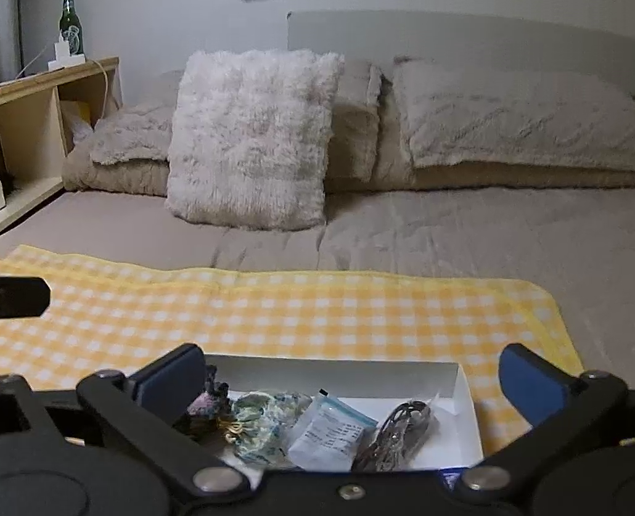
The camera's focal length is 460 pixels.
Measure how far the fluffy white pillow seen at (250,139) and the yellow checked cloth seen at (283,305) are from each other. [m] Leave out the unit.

0.37

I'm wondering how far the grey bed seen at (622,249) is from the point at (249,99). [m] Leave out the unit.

0.77

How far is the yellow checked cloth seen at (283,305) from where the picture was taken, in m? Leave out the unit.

0.66

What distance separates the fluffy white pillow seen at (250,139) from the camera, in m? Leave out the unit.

0.86

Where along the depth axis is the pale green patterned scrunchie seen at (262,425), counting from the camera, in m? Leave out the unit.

0.41

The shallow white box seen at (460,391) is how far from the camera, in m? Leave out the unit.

0.44

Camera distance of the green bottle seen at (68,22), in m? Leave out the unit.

1.17

